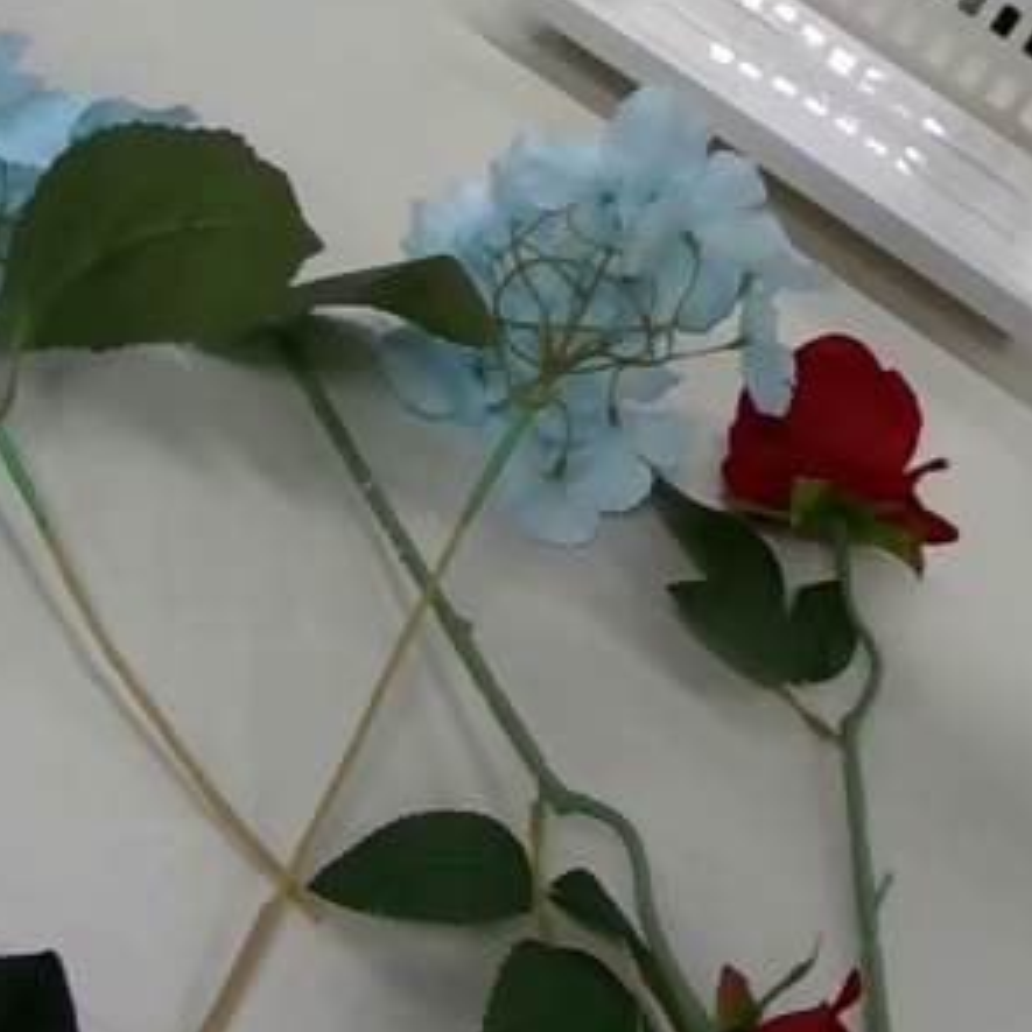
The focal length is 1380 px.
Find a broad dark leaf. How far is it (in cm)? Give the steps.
Location: (463, 869)
Edge pixels: (323, 869), (529, 869)
Size in the image = 529 - 323 = 206 px
Actual size: about 5.3 cm
Depth = focal length * actual size / size in the image = 1380 * 5.3 / 206 = 35.5 cm
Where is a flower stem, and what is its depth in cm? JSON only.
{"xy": [5, 442], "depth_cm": 40.0}
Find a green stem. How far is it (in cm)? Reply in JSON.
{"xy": [680, 1002], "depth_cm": 35.9}
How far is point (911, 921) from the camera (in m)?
0.43
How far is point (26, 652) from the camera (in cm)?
36.1
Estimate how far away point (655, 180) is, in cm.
45.6
